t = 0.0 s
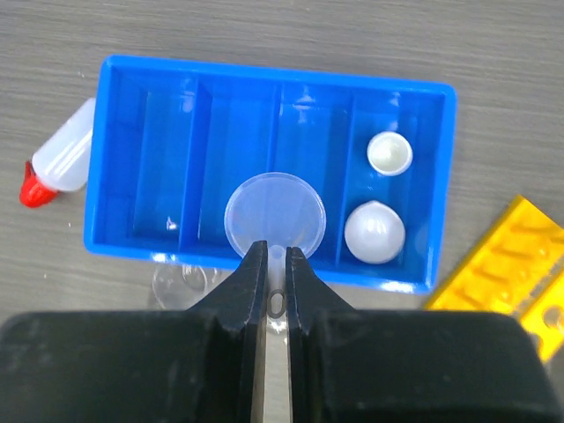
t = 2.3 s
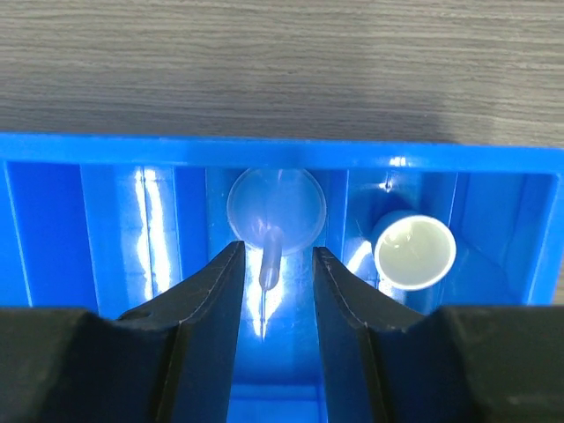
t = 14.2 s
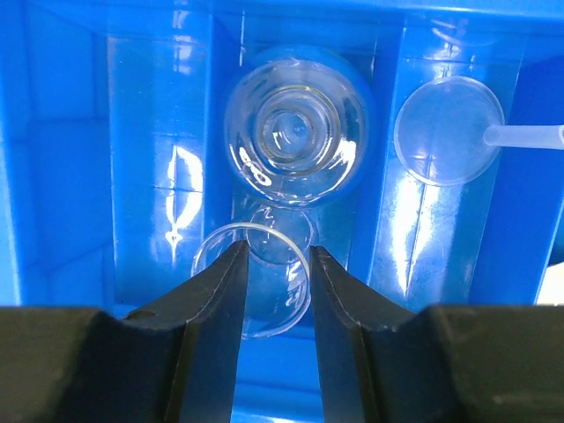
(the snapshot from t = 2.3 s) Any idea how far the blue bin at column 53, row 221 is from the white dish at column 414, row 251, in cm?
In the real scene, the blue bin at column 53, row 221 and the white dish at column 414, row 251 are separated by 20.9 cm, point to point.
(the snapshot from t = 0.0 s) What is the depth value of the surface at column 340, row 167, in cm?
Measured from the camera, the surface at column 340, row 167 is 40.4 cm away.
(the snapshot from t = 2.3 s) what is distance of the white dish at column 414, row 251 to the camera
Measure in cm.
The distance between the lens and the white dish at column 414, row 251 is 20.1 cm.
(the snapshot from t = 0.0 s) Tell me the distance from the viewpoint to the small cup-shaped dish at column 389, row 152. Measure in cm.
The small cup-shaped dish at column 389, row 152 is at a depth of 37.1 cm.
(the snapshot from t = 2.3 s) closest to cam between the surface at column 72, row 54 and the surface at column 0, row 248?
The nearer to the camera, of the surface at column 72, row 54 and the surface at column 0, row 248, is the surface at column 0, row 248.
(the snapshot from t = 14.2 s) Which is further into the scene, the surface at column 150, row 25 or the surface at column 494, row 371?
Of the surface at column 150, row 25 and the surface at column 494, row 371, the more distant from the viewpoint is the surface at column 150, row 25.
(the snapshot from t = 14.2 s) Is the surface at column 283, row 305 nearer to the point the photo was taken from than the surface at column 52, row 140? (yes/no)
No
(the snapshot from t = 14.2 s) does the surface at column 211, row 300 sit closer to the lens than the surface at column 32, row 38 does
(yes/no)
Yes
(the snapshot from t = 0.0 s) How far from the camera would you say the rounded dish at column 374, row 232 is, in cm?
Relative to the camera, the rounded dish at column 374, row 232 sits at a depth of 38.3 cm.
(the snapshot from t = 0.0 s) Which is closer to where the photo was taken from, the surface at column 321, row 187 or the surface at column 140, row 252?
Out of the surface at column 321, row 187 and the surface at column 140, row 252, closest to the camera is the surface at column 140, row 252.
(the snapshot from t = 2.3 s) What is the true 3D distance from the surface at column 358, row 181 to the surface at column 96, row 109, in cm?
The real-world distance between the surface at column 358, row 181 and the surface at column 96, row 109 is approximately 17.1 cm.
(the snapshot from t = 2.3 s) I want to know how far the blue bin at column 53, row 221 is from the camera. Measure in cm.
The distance from the camera to the blue bin at column 53, row 221 comes out to 19.6 cm.
